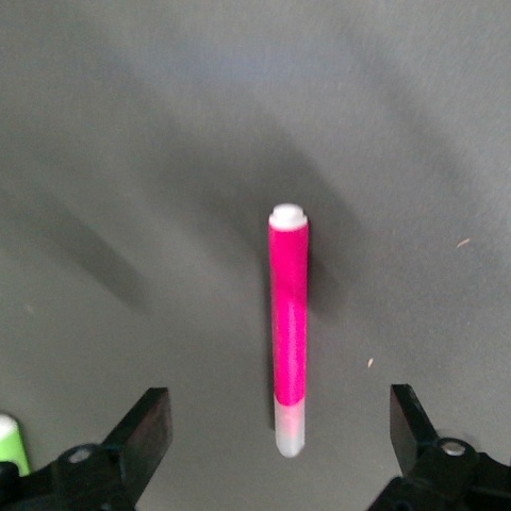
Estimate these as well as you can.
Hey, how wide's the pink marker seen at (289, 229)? Approximately 1.5 centimeters.
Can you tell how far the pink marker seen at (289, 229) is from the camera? It's roughly 16.1 centimeters from the lens.
